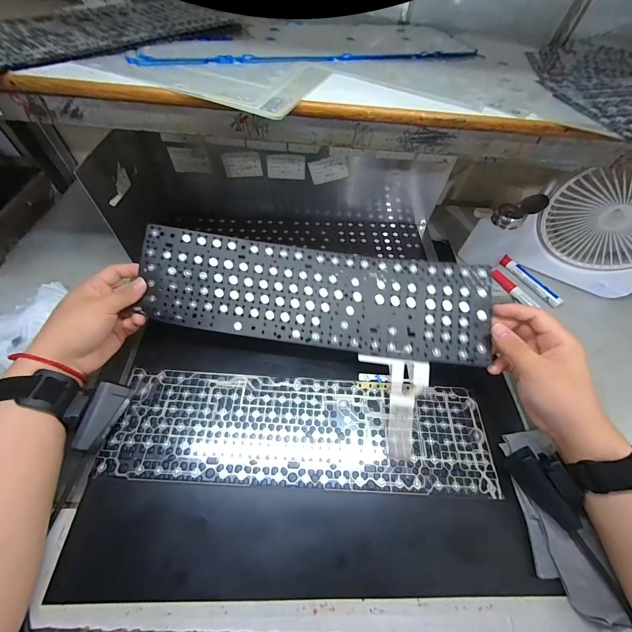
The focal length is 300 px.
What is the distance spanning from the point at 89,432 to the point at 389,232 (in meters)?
0.514

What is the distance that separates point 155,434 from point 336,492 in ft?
0.673

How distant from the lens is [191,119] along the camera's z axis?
271 mm

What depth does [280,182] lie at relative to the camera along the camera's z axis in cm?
56.6

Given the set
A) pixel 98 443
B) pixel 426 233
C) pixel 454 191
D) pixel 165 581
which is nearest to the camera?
pixel 165 581

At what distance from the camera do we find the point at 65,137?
21.24 inches

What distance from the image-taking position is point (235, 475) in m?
0.306

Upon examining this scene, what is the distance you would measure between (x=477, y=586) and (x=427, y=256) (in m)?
0.429

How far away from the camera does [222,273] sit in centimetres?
37.3

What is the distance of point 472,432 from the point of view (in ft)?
1.143

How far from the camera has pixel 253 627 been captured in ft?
0.804

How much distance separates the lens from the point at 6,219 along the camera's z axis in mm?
506

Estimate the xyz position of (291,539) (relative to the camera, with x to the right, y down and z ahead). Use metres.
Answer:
(-0.023, 0.212, 0.281)

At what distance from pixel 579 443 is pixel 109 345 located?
19.72 inches

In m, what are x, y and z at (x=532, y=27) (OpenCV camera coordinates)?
(0.305, -0.406, 0.415)

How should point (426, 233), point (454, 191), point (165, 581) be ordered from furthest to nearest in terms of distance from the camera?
point (454, 191) → point (426, 233) → point (165, 581)

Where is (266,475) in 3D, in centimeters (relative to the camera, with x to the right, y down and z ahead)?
(-5.1, 16.7, 30.8)

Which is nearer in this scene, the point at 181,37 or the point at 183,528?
the point at 183,528

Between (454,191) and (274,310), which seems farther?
(454,191)

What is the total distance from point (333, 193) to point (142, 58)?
0.357 metres

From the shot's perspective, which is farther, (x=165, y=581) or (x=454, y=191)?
(x=454, y=191)

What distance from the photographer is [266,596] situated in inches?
10.12

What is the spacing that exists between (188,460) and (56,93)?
0.359 m
